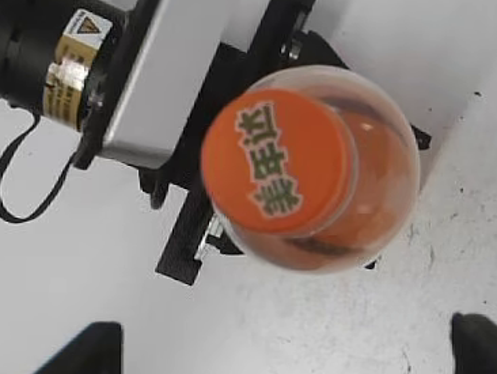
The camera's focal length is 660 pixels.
What is the two-direction offset between the gripper axis and the bottle? Give it in cm. 0.5 centimeters right, then 3.1 centimeters up
how far forward along the tool axis is the bottle relative to the finger tips
Give it in cm. approx. 2.6 centimeters
From the camera's perspective on the wrist, up or down to point at the orange cap? up
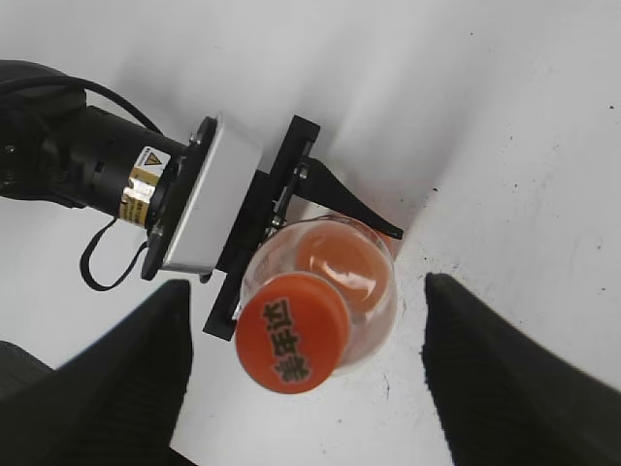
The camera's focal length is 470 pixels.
What is the two-direction offset between the gripper axis and the orange cap at column 292, row 337? Give it in cm. 0.4 centimeters left, then 0.9 centimeters down
how far forward along the tool axis is the bottle relative to the finger tips
Give it in cm. approx. 1.0 centimeters
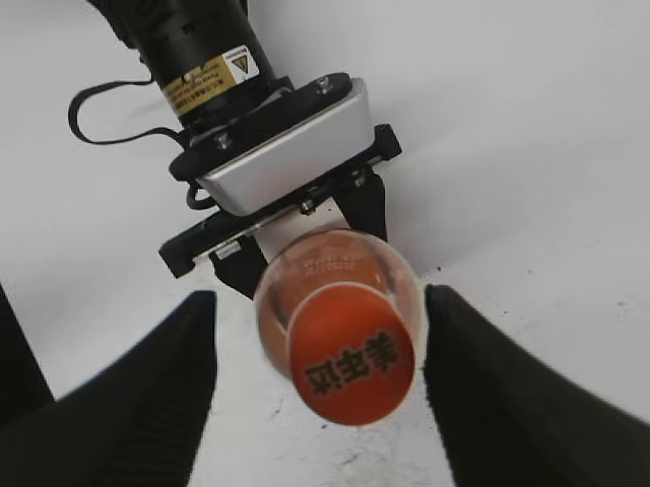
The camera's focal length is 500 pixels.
What is the two-direction offset between the gripper axis and the bottle? Give it in cm. 0.4 centimeters right, then 0.7 centimeters up
